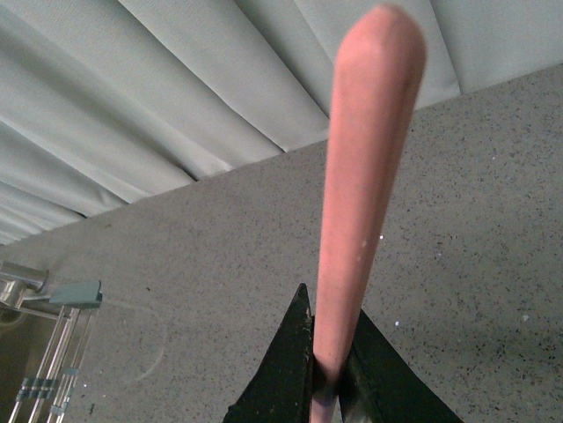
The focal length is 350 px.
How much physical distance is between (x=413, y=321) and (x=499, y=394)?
0.245 feet

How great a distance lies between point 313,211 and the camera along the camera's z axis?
409 mm

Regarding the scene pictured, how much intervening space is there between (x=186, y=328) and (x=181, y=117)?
26.7 centimetres

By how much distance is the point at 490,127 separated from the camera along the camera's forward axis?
0.325 metres

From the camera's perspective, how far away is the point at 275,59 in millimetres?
355

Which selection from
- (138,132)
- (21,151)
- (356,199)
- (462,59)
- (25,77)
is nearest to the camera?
(356,199)

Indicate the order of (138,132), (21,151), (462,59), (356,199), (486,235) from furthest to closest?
(21,151) → (138,132) → (462,59) → (486,235) → (356,199)

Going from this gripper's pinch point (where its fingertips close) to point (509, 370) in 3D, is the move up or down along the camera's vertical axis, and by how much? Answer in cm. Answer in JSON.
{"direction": "down", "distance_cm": 8.5}

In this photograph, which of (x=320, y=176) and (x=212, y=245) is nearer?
(x=320, y=176)

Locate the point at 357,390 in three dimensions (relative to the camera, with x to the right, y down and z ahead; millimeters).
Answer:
(14, 33, 66)

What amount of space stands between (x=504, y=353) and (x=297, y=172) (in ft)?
0.953

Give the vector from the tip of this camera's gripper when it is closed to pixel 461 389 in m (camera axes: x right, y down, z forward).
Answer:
(0.123, 0.104, 0.153)

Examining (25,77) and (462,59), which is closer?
(462,59)

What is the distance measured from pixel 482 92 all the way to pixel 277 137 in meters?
0.230

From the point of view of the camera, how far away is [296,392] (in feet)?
0.200

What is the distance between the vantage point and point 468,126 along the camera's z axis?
1.109 ft

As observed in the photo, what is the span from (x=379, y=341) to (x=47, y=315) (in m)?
0.856

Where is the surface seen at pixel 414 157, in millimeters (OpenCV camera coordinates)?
(136, -60, 359)

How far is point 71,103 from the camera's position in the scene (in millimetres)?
455

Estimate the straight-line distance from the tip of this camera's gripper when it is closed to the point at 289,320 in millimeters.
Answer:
20

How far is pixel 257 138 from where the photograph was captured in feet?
1.508

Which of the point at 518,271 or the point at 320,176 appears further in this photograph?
the point at 320,176

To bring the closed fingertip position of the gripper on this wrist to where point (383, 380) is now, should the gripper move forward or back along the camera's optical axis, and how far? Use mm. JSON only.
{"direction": "back", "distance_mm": 36}

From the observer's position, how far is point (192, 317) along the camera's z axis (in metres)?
0.454

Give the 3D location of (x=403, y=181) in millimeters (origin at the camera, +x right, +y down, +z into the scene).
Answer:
(123, -34, 355)

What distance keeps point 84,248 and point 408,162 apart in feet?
2.211

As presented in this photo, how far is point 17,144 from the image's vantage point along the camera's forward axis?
1.879 feet
